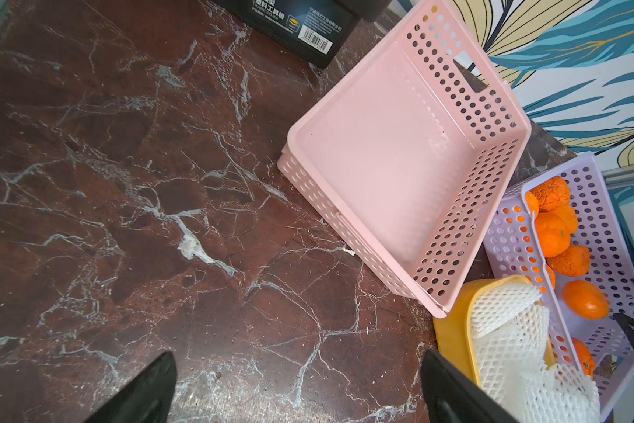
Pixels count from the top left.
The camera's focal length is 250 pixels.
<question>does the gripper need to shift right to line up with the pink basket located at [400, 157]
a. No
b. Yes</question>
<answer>b</answer>
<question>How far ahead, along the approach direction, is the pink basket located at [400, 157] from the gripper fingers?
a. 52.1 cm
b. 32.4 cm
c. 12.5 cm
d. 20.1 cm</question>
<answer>b</answer>
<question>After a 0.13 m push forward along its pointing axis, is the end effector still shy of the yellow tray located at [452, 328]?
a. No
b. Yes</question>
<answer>b</answer>
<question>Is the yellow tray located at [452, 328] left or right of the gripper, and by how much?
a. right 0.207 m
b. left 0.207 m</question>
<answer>a</answer>
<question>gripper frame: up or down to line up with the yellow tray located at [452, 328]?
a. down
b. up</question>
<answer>a</answer>
